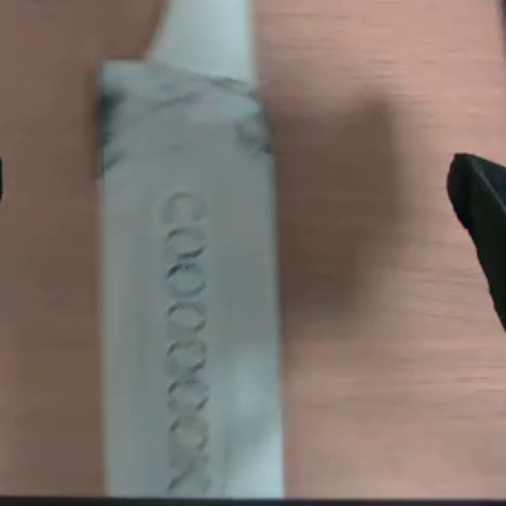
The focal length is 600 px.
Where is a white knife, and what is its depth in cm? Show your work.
Pixel: (185, 158)
Opposite edges: (100, 181), (272, 175)
Apparent size = √((272 - 100)² + (181 - 175)²) = 172 px
Physical size ≈ 5.2 cm
Depth = focal length · physical size / apparent size = 600 · 5.2 / 172 = 18.1 cm
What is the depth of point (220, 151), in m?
0.178
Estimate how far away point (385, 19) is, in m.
0.208
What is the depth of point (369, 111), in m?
0.199
